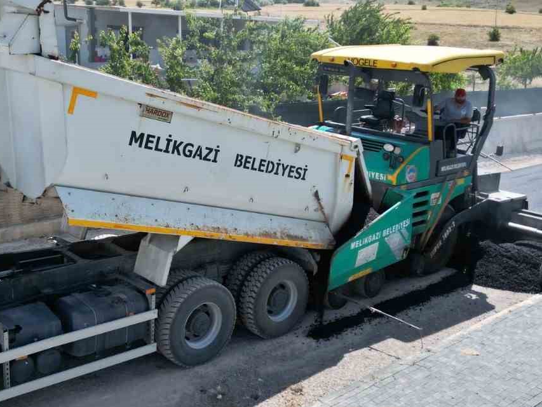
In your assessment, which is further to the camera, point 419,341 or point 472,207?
point 472,207

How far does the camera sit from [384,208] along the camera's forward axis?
8.80m

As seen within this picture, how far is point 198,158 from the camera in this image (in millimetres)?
6467

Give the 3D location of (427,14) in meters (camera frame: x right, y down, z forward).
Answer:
(17.07, -20.60, 76.74)

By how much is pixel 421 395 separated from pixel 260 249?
2350 mm

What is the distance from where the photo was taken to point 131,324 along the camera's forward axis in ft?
20.7

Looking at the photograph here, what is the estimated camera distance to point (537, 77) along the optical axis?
34.0 meters

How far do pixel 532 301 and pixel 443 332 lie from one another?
134cm

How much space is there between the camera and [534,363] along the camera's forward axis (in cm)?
693

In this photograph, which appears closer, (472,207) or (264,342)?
(264,342)

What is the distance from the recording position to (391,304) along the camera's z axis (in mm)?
8851

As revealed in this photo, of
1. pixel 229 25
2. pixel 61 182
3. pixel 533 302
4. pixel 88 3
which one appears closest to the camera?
pixel 61 182

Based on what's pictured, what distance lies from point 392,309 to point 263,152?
293 cm

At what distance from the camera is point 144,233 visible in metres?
6.99

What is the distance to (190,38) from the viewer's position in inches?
570

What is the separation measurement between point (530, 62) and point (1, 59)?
103 ft

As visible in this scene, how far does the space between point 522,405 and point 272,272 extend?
8.93ft

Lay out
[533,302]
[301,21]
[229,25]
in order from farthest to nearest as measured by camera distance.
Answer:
[301,21], [229,25], [533,302]

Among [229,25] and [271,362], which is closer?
[271,362]

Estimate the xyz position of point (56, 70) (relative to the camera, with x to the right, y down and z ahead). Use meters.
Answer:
(-1.70, -1.05, 5.51)

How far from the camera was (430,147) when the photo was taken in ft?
28.7

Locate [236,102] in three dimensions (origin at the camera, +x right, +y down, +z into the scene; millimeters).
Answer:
(-735, -2164, 14957)

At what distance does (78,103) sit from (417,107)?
15.6ft
